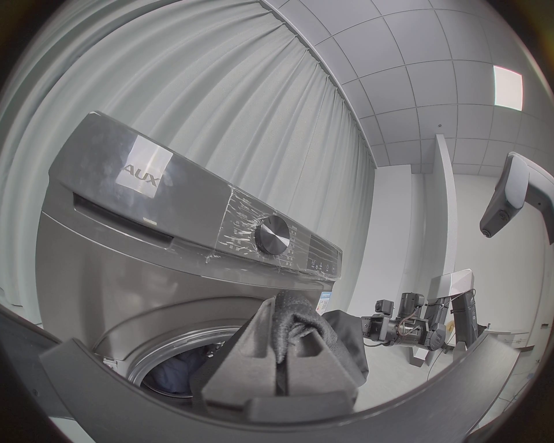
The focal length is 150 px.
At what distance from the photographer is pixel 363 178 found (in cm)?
205.5

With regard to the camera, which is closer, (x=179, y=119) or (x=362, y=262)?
(x=179, y=119)

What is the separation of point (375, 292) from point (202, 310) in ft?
8.440

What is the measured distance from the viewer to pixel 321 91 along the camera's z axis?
1250 millimetres

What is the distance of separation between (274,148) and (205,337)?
3.087ft

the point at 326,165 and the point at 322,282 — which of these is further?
the point at 326,165

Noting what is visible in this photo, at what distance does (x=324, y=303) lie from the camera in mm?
372

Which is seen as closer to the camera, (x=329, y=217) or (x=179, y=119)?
(x=179, y=119)

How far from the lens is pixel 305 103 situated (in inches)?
42.42

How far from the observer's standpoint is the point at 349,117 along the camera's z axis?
172.6 cm

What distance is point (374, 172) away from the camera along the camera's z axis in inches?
103.75

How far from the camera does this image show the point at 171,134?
50.3 cm

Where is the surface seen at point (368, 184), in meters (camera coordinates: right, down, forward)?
(1.537, -0.603, 2.249)

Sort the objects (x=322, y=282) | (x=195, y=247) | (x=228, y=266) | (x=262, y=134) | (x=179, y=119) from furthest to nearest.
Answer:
(x=262, y=134) → (x=179, y=119) → (x=322, y=282) → (x=228, y=266) → (x=195, y=247)

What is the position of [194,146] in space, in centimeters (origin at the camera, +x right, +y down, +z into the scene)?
(-35.8, -32.2, 56.3)

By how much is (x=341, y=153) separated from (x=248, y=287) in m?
1.724

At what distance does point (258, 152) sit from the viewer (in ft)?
2.633

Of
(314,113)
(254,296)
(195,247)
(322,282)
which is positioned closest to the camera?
(195,247)

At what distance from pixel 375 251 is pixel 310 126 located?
2.134 metres

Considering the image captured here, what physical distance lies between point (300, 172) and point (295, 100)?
2.016ft

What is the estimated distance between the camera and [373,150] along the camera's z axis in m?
2.327

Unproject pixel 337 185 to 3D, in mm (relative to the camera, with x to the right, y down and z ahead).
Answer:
(610, -351, 1433)

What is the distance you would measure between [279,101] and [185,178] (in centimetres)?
108.5
